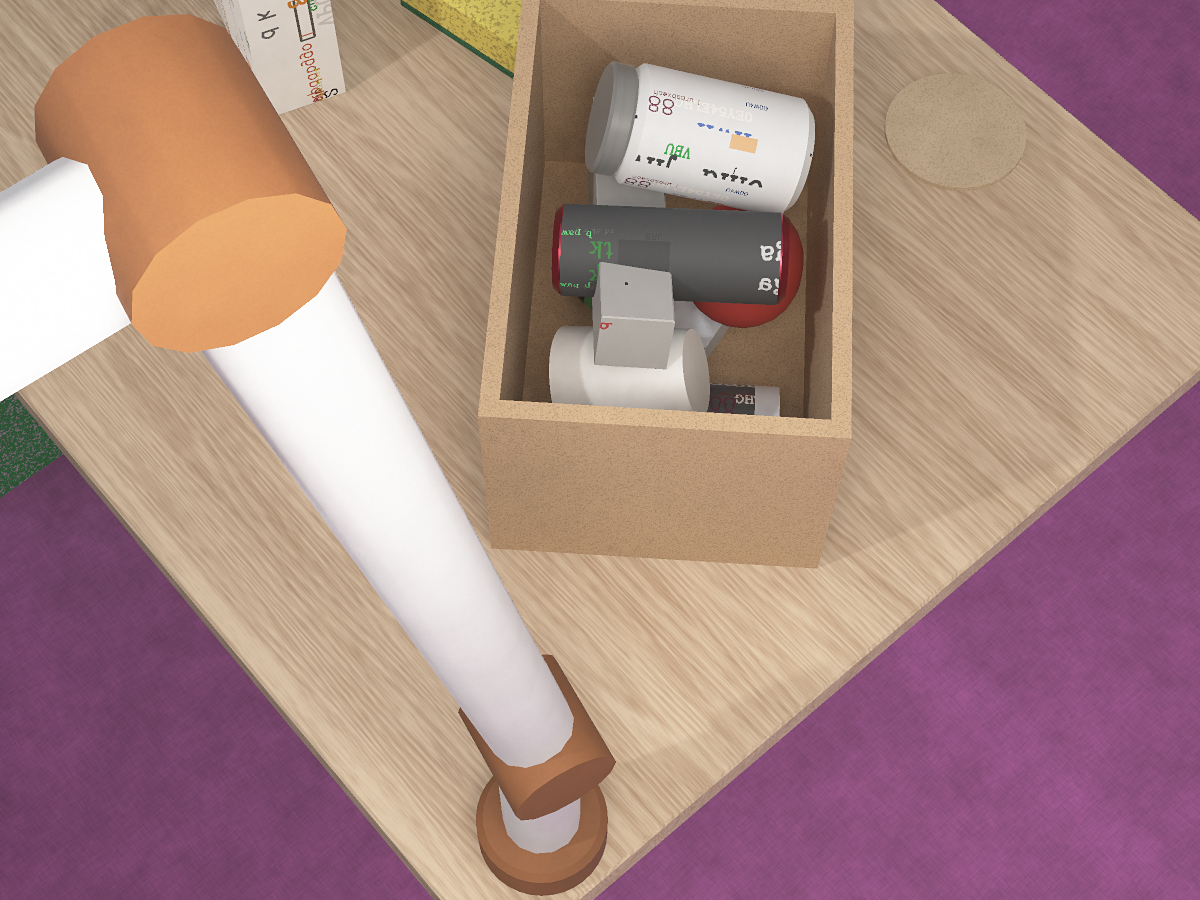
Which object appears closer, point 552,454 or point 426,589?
point 426,589

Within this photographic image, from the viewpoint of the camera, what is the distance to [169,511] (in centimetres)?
120.9

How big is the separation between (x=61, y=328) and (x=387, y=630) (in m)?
0.722

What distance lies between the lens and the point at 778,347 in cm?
126.3

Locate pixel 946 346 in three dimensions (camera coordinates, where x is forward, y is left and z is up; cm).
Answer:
(126.8, -22.4, 6.7)

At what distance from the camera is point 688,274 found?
110.7cm

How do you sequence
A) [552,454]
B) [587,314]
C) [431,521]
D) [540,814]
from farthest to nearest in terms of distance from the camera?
[587,314] > [552,454] > [540,814] > [431,521]

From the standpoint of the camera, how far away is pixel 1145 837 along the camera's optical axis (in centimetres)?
209.1

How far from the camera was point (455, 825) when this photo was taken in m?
1.119

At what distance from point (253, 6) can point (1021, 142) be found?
522mm

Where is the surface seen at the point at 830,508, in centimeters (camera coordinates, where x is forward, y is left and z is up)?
(112.0, -13.2, -3.3)

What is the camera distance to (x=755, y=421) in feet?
3.439

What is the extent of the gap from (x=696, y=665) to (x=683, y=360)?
18.8cm

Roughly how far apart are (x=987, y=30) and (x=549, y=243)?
146.8 centimetres

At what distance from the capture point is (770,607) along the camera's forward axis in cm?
118.3

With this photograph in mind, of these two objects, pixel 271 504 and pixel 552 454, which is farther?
pixel 271 504

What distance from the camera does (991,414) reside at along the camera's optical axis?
1245mm
